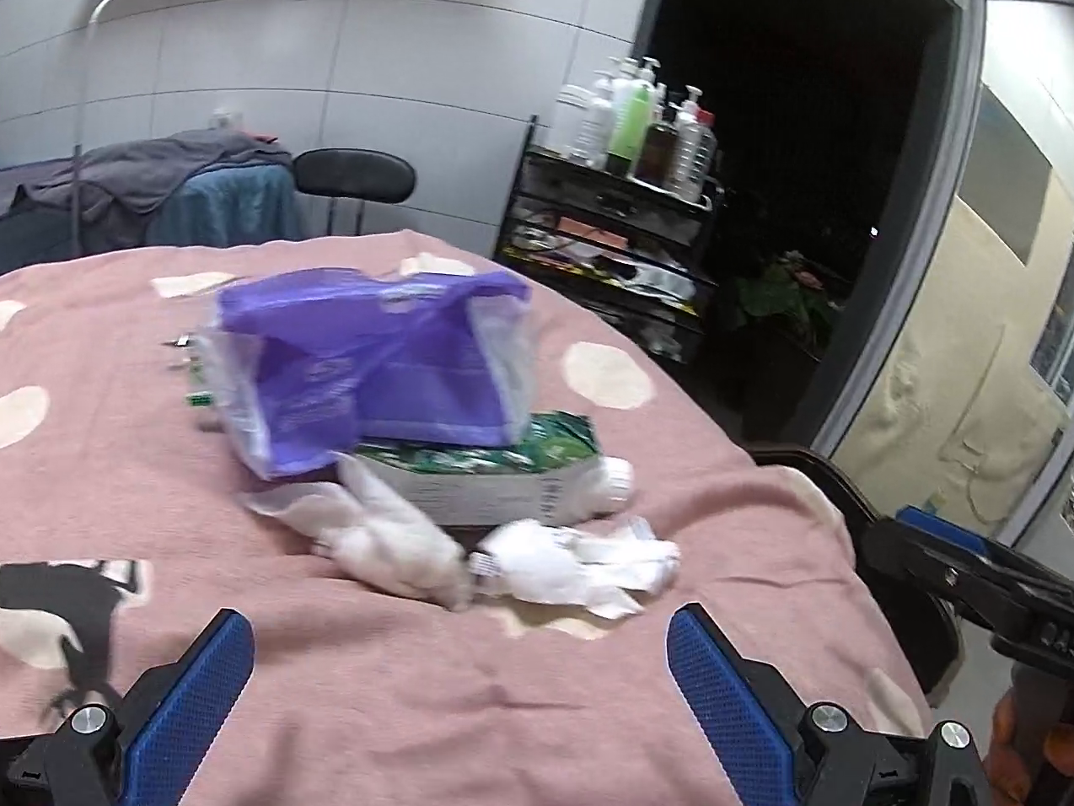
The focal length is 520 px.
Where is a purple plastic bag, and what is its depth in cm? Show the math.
Pixel: (367, 354)
Opposite edges: (358, 271), (381, 437)
Apparent span = √((381 - 358)² + (437 - 271)²) = 168 px
Actual span ≈ 7.1 cm
Depth = focal length · actual span / apparent span = 520 · 7.1 / 168 = 22.0 cm
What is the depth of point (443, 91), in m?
1.055
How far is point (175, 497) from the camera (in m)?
0.194
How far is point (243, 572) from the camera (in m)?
0.169
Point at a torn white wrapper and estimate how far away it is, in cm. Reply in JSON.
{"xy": [593, 564], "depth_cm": 20.5}
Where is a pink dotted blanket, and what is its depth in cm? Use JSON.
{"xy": [374, 726], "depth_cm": 13.3}
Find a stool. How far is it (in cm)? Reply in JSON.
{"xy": [354, 174], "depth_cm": 110.8}
